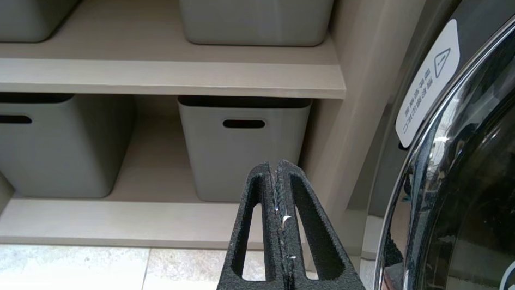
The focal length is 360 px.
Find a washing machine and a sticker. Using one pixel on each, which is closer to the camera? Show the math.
Washing machine: at (485, 272), depth ≈ 22.3 cm
Sticker: at (438, 66), depth ≈ 26.2 cm
Depths: 22.3 < 26.2
Closer: washing machine
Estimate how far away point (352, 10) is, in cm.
47.9
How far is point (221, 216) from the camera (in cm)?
84.7
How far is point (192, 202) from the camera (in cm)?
87.1
